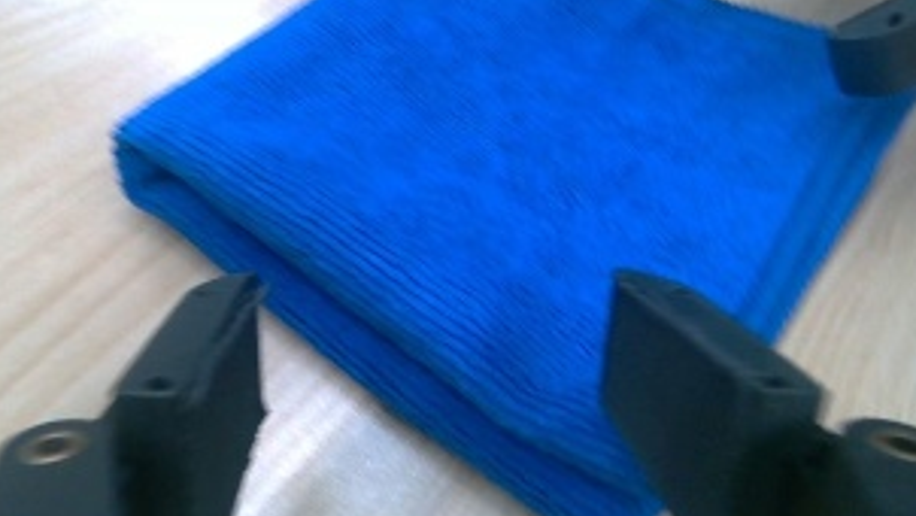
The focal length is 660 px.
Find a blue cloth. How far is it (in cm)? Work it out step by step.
Pixel: (517, 122)
Endpoints: (294, 14), (776, 336)
Size in the image = √((776 - 294)² + (336 - 14)²) = 580 px
Actual size ≈ 13.8 cm
Distance from the camera = focal length × actual size / size in the image = 660 × 13.8 / 580 = 15.7 cm
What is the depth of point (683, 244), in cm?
15.2
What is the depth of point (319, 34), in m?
0.17
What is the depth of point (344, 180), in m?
0.15
